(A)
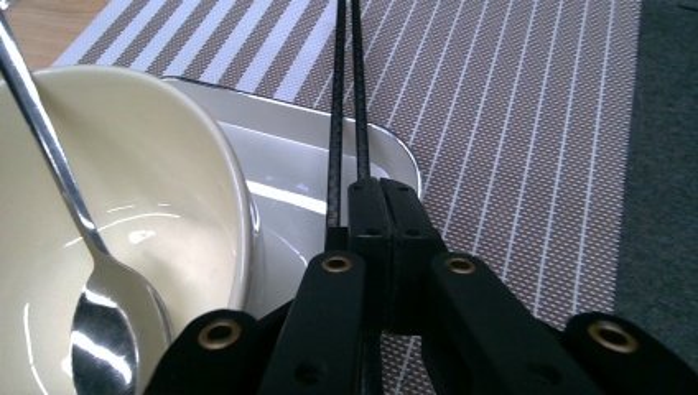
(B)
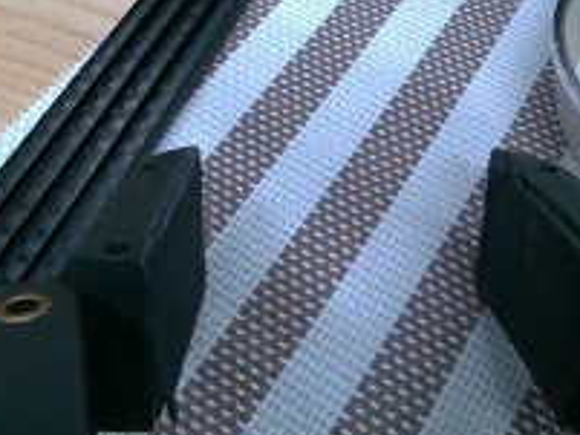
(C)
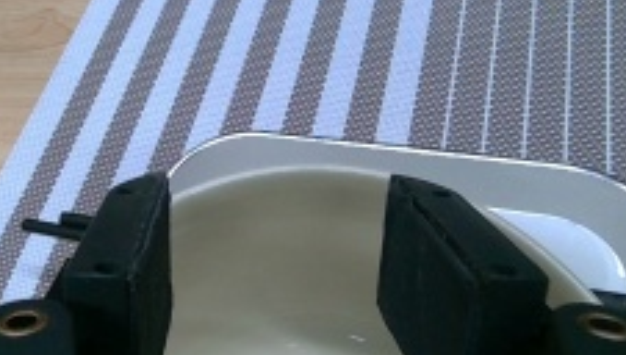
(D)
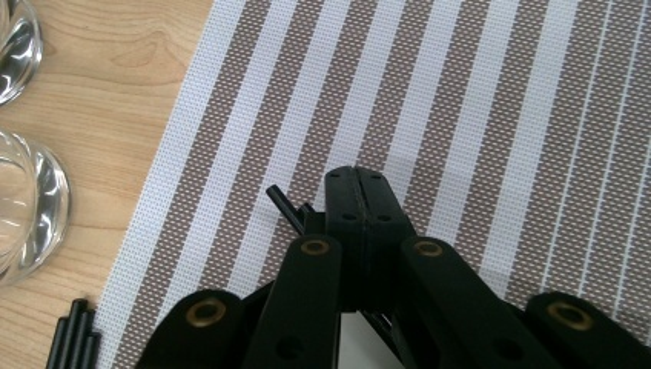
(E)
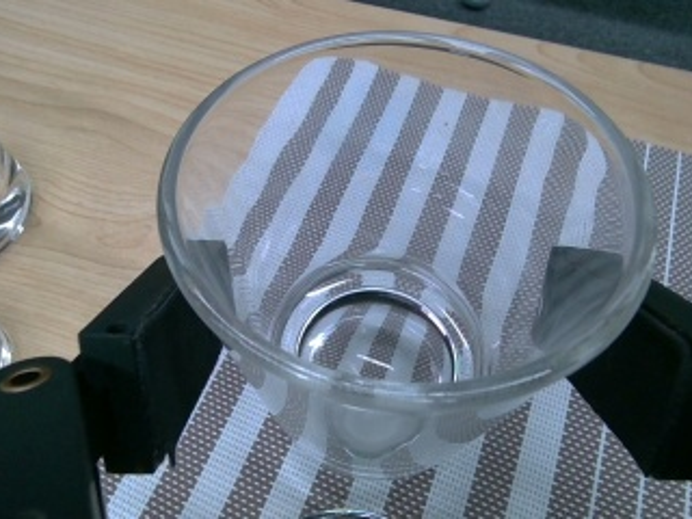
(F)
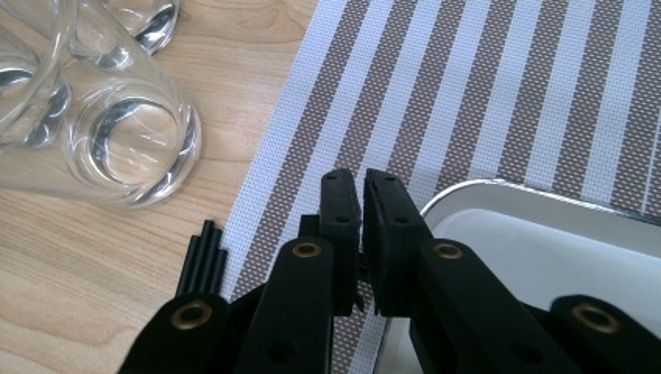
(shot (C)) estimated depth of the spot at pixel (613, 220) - 0.19m
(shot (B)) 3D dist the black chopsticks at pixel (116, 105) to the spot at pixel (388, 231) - 0.06m
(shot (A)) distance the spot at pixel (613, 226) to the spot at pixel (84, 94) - 0.19m
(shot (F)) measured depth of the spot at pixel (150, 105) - 0.16m
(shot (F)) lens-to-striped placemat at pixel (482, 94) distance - 0.15m
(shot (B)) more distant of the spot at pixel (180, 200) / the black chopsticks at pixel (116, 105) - the black chopsticks at pixel (116, 105)
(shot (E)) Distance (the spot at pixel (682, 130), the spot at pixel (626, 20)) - 1.26m
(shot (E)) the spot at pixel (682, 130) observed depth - 0.20m
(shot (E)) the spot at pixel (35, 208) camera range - 0.20m
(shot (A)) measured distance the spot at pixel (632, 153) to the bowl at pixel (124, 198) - 1.04m
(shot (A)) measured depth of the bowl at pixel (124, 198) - 0.14m
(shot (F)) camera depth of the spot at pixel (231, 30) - 0.18m
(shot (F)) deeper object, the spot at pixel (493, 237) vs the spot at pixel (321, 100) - the spot at pixel (321, 100)
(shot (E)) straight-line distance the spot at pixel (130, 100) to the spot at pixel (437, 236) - 0.19m
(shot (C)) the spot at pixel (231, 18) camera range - 0.26m
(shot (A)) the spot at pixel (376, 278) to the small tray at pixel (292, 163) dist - 0.09m
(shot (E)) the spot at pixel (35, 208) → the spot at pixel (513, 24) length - 1.28m
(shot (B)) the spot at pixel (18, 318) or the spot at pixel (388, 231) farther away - the spot at pixel (388, 231)
